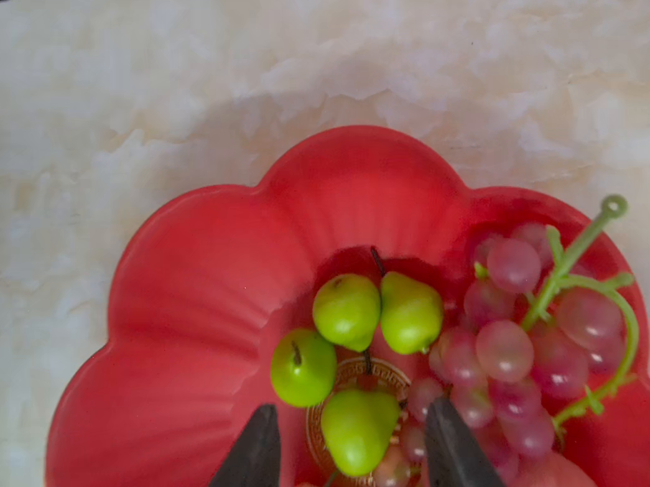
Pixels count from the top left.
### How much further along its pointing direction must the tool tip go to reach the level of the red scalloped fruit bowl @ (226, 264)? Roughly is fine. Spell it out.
Ninety-six millimetres

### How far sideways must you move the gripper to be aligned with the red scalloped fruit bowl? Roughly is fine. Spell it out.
Left by fifty-six millimetres

